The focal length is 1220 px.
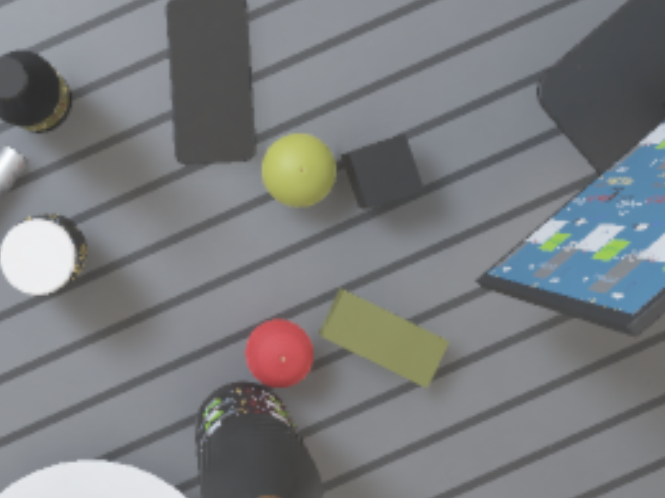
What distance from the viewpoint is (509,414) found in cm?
115.1

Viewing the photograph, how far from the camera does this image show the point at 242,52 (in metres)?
1.094

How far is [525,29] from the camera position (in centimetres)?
113.5

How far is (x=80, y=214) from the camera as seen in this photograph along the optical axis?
42.93 inches

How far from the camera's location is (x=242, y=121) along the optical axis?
1.098 meters

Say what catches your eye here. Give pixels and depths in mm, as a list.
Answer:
- bottle [255, 471]: 853 mm

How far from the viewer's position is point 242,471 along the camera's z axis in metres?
0.857
